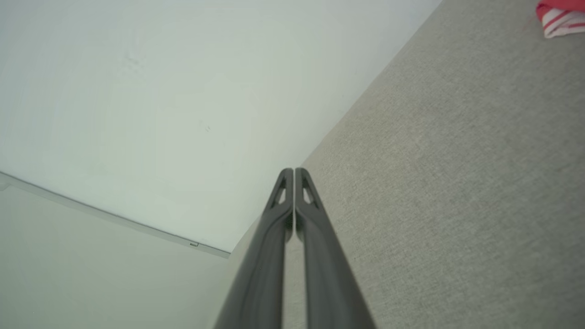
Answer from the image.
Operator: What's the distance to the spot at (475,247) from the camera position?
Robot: 151 millimeters.
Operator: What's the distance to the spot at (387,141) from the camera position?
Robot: 278 millimeters.
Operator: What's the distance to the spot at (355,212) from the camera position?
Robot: 270 millimeters.
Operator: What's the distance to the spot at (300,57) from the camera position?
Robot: 566 millimeters.
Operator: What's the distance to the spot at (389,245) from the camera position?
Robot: 209 millimeters.
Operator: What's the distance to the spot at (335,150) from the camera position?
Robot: 400 millimeters.
